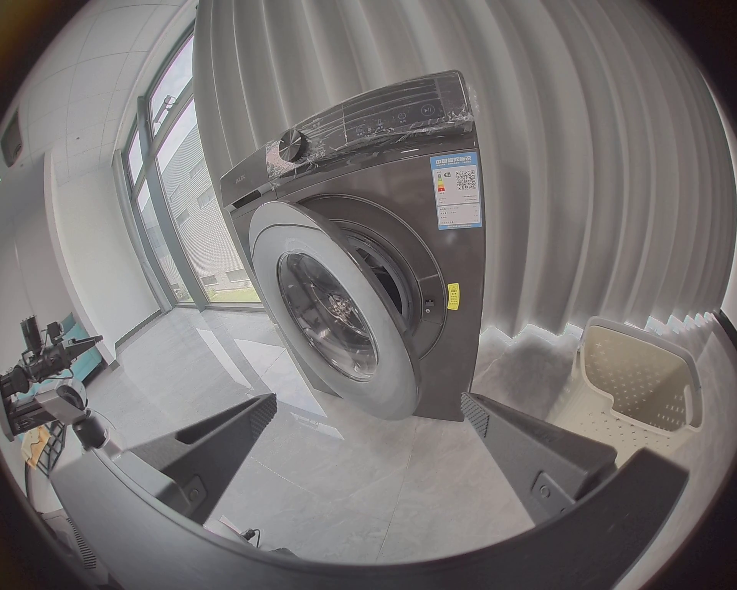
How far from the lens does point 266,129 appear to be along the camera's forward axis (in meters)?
0.66

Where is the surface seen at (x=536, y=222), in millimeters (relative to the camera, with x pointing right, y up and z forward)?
(585, 256, 546)

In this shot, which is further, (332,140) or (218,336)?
(218,336)

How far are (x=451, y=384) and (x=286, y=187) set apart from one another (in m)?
0.58

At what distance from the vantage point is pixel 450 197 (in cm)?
26.1

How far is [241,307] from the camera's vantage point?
5.696 ft

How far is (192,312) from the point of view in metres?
2.11

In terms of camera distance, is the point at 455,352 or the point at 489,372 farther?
the point at 489,372

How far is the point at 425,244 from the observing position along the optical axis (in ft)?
1.03

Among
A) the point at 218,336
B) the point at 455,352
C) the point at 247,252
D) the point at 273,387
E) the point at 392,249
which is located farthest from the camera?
the point at 218,336

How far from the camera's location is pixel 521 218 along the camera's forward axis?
1.840 ft

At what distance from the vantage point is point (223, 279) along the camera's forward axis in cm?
177.1

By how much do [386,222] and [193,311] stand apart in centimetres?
300.0

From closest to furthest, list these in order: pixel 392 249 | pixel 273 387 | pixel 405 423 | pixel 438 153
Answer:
1. pixel 438 153
2. pixel 392 249
3. pixel 405 423
4. pixel 273 387

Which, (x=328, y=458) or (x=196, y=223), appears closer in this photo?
(x=328, y=458)

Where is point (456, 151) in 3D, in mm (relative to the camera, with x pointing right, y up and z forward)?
(121, 200, 226)

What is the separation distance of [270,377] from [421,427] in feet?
2.46

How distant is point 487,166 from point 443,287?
54.1 cm

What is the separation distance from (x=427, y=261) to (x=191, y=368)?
164.2cm

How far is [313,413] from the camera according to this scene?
696 mm

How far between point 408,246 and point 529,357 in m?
0.77

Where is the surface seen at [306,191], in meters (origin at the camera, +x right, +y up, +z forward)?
(-0.116, 0.194, 0.339)

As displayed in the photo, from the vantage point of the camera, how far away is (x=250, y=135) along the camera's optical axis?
0.70 m
